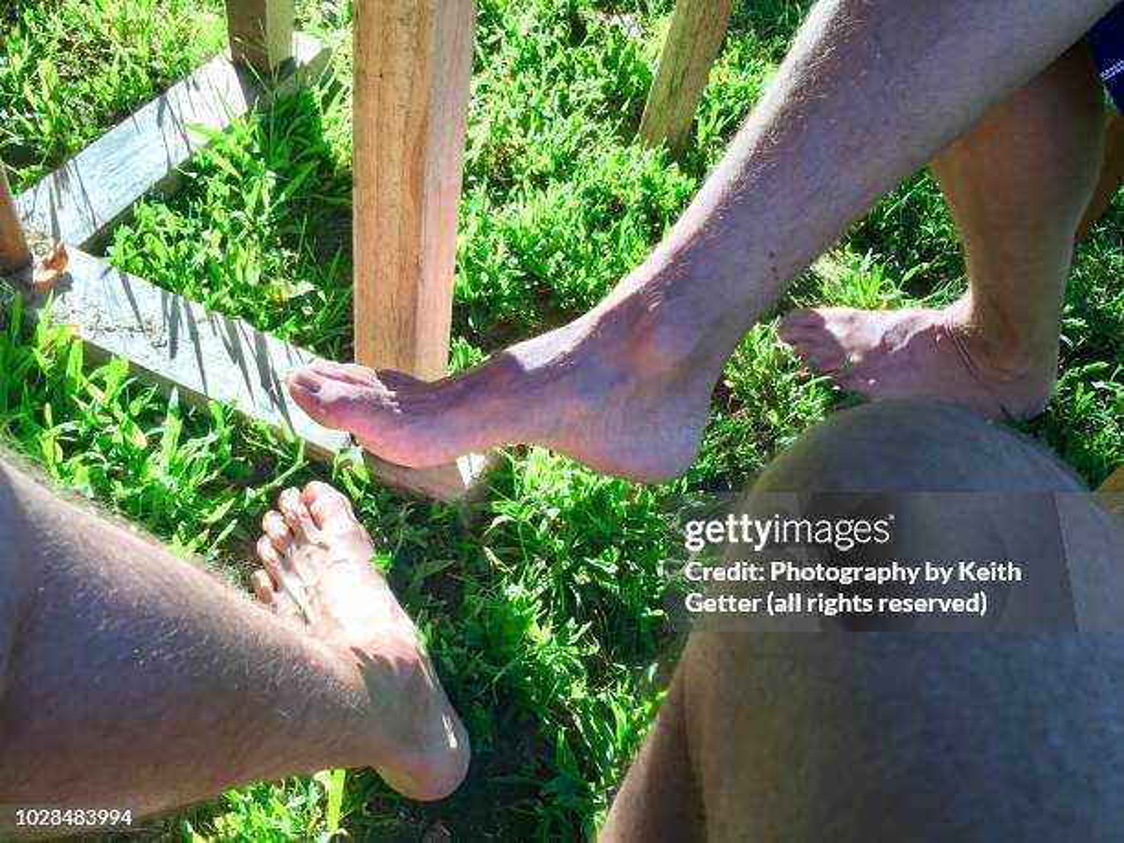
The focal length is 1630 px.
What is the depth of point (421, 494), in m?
1.16
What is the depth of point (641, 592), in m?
1.13
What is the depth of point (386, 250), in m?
1.04
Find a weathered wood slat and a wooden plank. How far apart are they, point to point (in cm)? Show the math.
Weathered wood slat: at (212, 362), depth ≈ 118.2 cm
Wooden plank: at (153, 147), depth ≈ 129.4 cm
Gap across the image ≈ 18.8 cm
Depth gap = 129.4 - 118.2 = 11.2 cm
Distance = sqrt(gap across the image^2 + depth gap^2) = sqrt(18.8^2 + 11.2^2) = 21.9 cm
